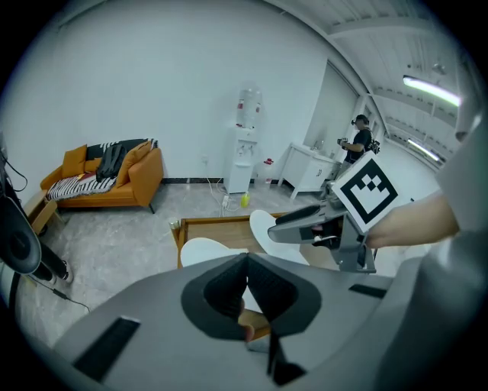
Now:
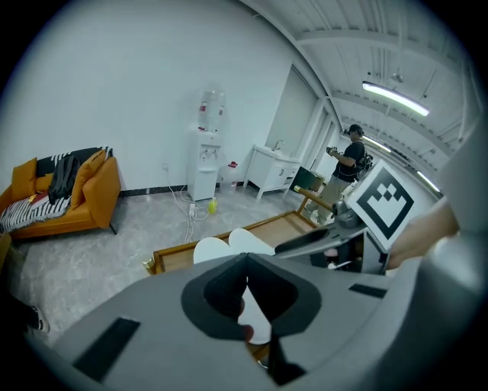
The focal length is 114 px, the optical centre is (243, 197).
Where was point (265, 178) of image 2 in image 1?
[301, 177]
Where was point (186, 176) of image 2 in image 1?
[223, 170]
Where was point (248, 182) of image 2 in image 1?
[284, 180]
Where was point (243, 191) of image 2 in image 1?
[277, 189]
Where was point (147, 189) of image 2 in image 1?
[187, 179]
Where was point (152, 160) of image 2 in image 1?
[193, 153]
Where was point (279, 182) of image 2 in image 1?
[316, 183]
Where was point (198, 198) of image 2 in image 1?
[232, 191]
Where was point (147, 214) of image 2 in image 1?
[184, 200]
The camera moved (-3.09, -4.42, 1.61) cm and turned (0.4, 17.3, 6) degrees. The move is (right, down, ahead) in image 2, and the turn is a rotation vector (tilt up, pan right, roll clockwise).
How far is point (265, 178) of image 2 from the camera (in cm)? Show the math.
In image 1: (301, 177)
Lens distortion: small
With the camera's turn undone = (301, 177) rotated by (-0.4, -17.3, -6) degrees = (260, 176)
Parallax in x = 260 - 265 = -5 px, too small to triangulate
Depth by eye ≈ 179.2 cm
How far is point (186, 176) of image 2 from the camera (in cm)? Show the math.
In image 1: (223, 170)
Lens distortion: small
With the camera's turn undone = (223, 170) rotated by (-0.4, -17.3, -6) degrees = (181, 172)
Parallax in x = 181 - 186 = -5 px, too small to triangulate
Depth by eye ≈ 148.5 cm
